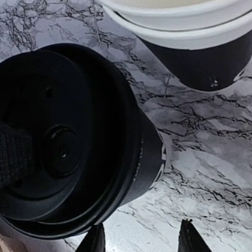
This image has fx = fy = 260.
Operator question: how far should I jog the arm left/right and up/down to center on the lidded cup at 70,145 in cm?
left 2.5, up 3.5
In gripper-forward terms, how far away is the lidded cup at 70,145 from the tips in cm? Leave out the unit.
1.3
